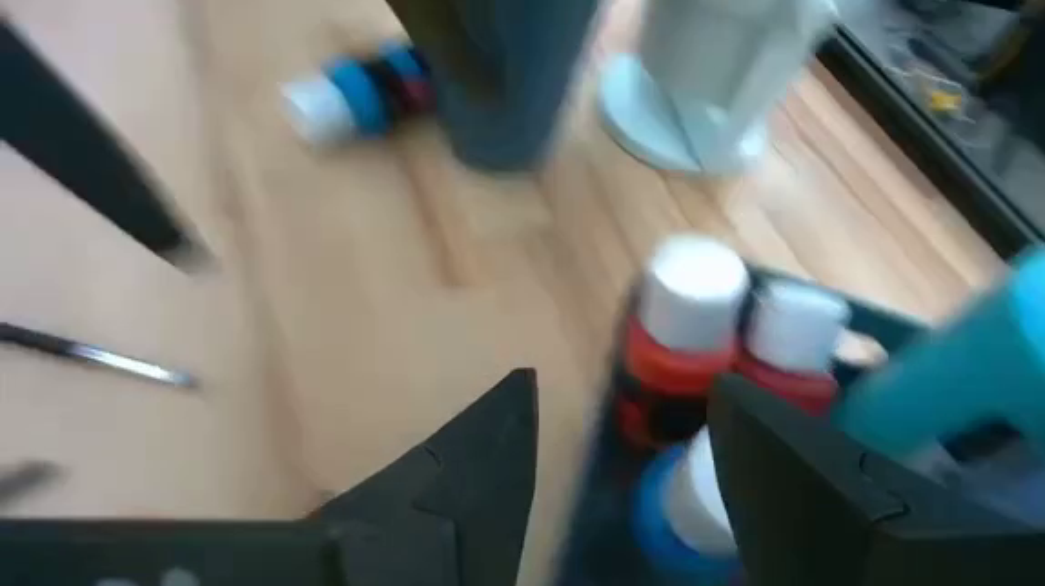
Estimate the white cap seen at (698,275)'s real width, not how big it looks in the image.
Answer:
The real-world width of the white cap seen at (698,275) is close to 26 millimeters.
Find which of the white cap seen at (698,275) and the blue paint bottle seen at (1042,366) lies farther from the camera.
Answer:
Of the pair the white cap seen at (698,275) and the blue paint bottle seen at (1042,366), the one farther out is the white cap.
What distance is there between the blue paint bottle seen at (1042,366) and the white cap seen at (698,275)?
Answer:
distance from the blue paint bottle seen at (1042,366) to the white cap seen at (698,275) is roughly 78 millimeters
